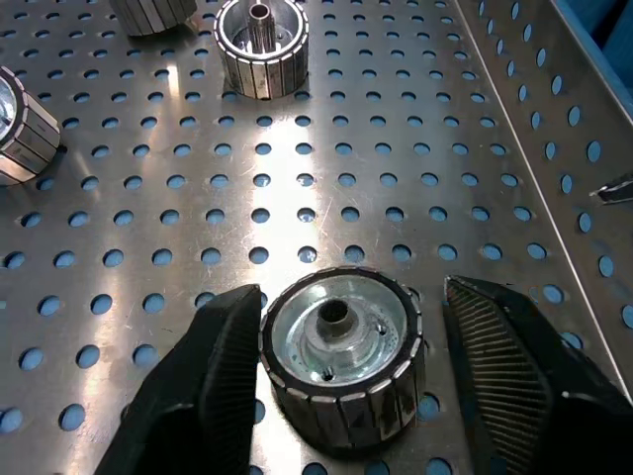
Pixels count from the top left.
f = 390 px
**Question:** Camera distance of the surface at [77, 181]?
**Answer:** Around 5.9 in

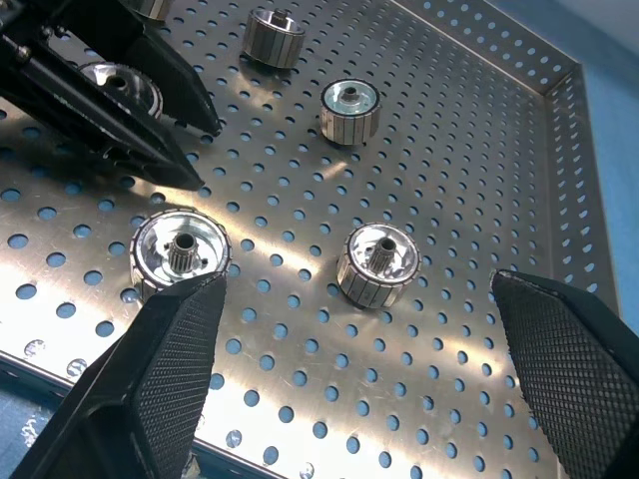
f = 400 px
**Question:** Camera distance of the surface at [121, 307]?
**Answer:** Around 6.2 in

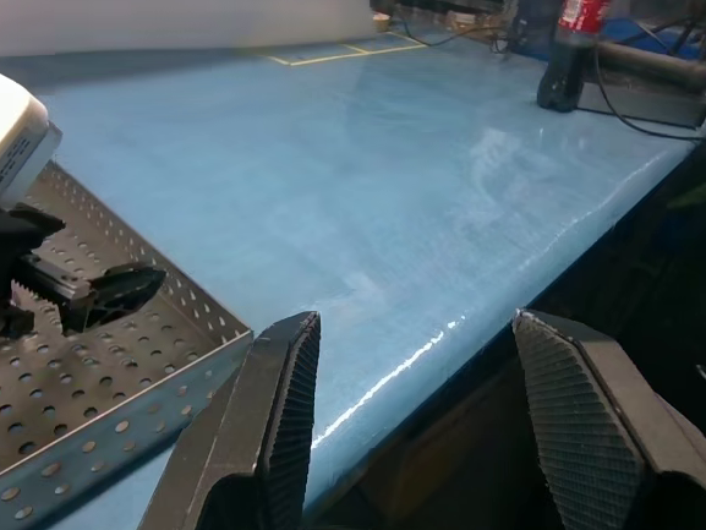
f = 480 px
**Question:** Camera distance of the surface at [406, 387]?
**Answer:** Around 12.0 in

